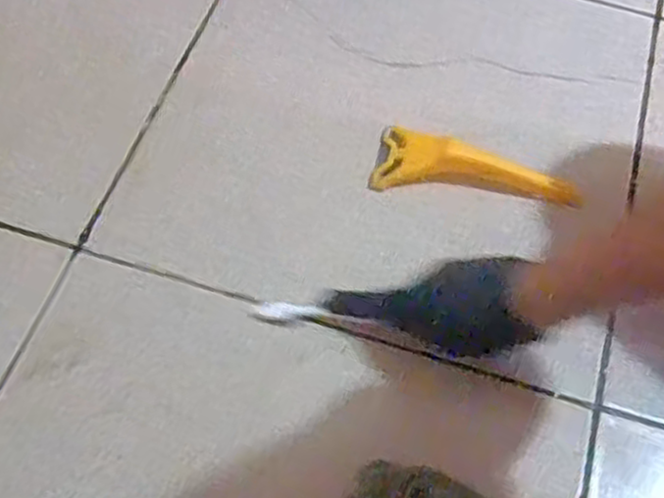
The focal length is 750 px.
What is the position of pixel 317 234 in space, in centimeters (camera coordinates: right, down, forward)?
(-1.1, -1.1, 58.2)

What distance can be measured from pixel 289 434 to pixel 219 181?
216 mm

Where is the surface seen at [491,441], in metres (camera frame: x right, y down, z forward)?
(0.112, 0.135, 0.516)

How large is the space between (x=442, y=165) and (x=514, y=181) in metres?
0.06

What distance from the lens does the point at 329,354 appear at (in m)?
0.54

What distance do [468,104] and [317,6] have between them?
0.17 metres

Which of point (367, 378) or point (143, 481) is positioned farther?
point (367, 378)

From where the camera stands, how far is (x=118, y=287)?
56.4 cm

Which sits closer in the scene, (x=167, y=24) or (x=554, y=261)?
(x=554, y=261)

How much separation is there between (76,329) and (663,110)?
525 mm

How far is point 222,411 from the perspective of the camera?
1.693 feet

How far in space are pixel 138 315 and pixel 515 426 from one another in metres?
0.28

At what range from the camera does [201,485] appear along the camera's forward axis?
48.2 cm

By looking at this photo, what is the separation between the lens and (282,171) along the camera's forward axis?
61.5cm

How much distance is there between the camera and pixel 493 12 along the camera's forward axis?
27.66 inches

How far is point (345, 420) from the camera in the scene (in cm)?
51.9

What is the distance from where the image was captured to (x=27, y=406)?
52.6 centimetres

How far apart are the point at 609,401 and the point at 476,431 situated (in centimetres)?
10.2

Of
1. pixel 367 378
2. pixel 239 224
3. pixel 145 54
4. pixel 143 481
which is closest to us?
pixel 143 481

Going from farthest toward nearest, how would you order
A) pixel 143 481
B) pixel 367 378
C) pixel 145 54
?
1. pixel 145 54
2. pixel 367 378
3. pixel 143 481

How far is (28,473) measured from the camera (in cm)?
49.5

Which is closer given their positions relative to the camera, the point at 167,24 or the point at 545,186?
the point at 545,186

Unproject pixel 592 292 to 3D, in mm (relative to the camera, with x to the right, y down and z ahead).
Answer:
(199, 33, 560)
